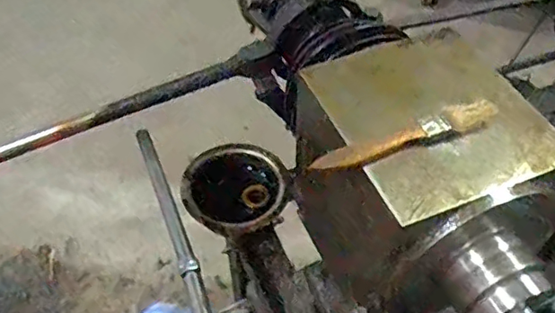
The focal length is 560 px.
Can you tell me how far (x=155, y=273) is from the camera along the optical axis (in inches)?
57.57

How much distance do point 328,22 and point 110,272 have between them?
1.082m

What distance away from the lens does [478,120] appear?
16.67 inches

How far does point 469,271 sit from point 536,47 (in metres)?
0.443

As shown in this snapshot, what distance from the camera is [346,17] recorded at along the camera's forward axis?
0.620 metres

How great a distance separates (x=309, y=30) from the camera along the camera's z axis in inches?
23.74

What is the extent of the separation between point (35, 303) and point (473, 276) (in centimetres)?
133.4

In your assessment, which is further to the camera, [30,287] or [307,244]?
[30,287]

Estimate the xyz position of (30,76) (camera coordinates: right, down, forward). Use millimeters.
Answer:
(-208, -67, 471)

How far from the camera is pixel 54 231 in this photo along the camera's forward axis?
1.545m

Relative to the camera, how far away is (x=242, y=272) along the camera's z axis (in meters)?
0.702

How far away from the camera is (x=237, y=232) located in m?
0.702

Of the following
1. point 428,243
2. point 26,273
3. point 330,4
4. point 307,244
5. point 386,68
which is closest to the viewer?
point 428,243

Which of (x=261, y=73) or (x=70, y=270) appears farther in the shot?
(x=70, y=270)

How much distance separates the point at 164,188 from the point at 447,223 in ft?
1.067

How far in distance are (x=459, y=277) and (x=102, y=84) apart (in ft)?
1.207

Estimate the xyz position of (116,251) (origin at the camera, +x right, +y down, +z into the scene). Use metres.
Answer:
(-0.419, 0.246, 1.457)

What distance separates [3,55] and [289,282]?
1.359 feet

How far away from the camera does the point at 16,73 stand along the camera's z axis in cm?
45.4

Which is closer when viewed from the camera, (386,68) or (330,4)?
(386,68)

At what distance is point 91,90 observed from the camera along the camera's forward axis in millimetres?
536

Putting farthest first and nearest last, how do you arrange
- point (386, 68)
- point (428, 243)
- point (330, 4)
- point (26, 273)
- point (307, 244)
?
point (26, 273) > point (307, 244) > point (330, 4) > point (386, 68) > point (428, 243)

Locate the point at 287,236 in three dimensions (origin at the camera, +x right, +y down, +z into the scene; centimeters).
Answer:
(1.3, 9.8, 68.4)
